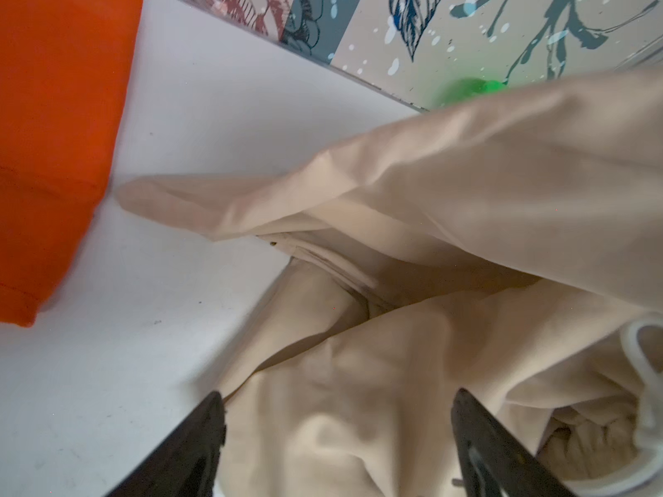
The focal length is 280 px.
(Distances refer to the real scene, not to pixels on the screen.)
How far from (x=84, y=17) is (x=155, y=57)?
0.057 m

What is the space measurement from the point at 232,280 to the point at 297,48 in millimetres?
366

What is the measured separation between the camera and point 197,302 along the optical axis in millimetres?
224

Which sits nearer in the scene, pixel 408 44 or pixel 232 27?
pixel 232 27

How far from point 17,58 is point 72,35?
0.133 feet

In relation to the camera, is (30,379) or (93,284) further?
(93,284)

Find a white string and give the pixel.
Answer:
(656, 387)

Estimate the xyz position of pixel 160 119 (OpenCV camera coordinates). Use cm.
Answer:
(-15.6, -11.1, 25.6)

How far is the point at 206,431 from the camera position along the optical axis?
0.083 metres

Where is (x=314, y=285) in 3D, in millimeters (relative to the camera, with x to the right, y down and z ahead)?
(-16, 33, 269)

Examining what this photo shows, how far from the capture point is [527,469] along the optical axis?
62 mm

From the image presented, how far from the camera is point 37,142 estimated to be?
0.621 ft

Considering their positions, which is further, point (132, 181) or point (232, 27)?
point (232, 27)

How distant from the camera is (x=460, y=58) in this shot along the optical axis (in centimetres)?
50.0

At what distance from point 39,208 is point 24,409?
0.354 ft

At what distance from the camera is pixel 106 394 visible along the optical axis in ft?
0.592

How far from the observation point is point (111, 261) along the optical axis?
0.667 ft

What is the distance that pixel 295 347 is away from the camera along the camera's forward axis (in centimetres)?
24.4
